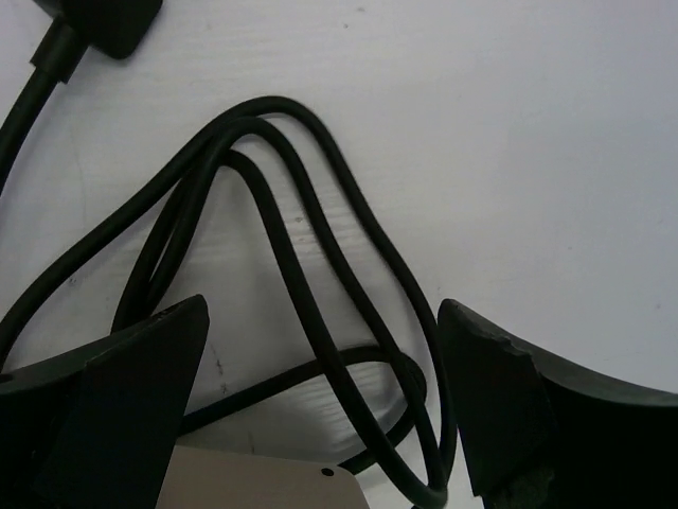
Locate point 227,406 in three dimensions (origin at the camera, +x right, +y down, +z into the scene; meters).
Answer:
(-0.047, 0.062, 0.175)

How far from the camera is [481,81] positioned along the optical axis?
19.9 centimetres

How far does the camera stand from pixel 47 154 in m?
0.16

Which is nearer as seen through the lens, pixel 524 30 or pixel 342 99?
pixel 342 99

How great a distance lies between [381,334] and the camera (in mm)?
184

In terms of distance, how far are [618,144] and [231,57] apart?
0.20 metres

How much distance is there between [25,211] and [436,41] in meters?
0.19

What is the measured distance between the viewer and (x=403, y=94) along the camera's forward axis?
0.19 metres

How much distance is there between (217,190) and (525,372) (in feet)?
0.45

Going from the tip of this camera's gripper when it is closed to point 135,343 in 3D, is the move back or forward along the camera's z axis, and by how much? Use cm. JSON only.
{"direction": "back", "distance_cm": 5.1}

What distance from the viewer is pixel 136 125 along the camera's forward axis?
0.16 metres

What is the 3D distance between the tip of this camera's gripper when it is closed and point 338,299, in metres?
0.04

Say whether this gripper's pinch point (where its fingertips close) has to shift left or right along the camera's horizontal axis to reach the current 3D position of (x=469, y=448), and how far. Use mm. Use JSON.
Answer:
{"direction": "right", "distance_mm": 43}

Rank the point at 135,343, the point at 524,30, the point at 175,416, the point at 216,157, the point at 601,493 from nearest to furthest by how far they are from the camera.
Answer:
the point at 601,493
the point at 135,343
the point at 175,416
the point at 216,157
the point at 524,30

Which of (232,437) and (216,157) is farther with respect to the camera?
(232,437)

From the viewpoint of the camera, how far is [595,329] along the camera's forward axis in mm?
225

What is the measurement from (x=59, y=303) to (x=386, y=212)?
5.53 inches

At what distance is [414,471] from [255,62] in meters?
0.20

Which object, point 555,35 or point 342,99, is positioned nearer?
point 342,99

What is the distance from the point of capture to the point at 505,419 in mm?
91

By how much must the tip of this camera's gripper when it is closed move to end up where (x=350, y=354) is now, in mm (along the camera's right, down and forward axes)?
(11, 25, 36)

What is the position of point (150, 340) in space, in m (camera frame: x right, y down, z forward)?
(-0.048, 0.020, 0.106)

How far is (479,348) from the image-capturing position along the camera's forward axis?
0.11 meters

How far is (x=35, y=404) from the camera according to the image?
0.216 ft

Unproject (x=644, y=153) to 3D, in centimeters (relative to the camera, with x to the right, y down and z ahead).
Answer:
(16.8, -5.9, 22.6)

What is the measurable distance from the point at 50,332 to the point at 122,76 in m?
0.10

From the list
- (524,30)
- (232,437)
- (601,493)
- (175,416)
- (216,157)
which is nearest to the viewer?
(601,493)
